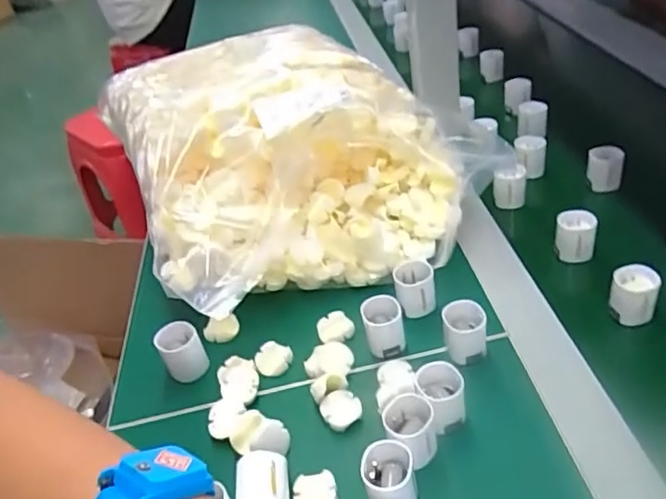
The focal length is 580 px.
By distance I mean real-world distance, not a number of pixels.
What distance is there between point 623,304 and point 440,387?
0.16 meters

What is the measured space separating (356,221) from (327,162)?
7.0cm

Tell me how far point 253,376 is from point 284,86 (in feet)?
0.80

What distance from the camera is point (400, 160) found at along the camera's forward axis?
0.54m

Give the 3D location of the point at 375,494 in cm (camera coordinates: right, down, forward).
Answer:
(2.3, 13.2, 31.2)

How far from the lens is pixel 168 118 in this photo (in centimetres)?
50.7

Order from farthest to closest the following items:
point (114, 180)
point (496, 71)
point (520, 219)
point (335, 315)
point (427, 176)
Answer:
point (114, 180) → point (496, 71) → point (520, 219) → point (427, 176) → point (335, 315)

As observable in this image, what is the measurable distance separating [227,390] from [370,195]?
0.21 metres

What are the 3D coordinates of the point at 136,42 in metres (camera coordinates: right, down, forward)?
(-0.771, -0.816, 2.336)

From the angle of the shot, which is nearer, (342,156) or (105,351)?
(342,156)

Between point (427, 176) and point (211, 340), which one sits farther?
point (427, 176)

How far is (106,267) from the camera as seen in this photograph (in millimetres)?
885

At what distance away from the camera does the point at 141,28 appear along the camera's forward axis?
2.34 metres

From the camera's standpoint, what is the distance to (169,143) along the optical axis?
18.86 inches

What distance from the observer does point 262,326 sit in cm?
47.2

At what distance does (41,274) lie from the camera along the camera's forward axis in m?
0.93

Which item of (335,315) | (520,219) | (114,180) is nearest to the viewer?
(335,315)

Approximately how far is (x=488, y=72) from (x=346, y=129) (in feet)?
1.38

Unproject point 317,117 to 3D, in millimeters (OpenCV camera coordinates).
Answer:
(-12, -104, 461)

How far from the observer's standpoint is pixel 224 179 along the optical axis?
494 millimetres

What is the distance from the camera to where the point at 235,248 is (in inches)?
18.76

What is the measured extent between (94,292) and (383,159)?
58.7 cm

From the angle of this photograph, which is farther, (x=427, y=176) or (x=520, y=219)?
(x=520, y=219)
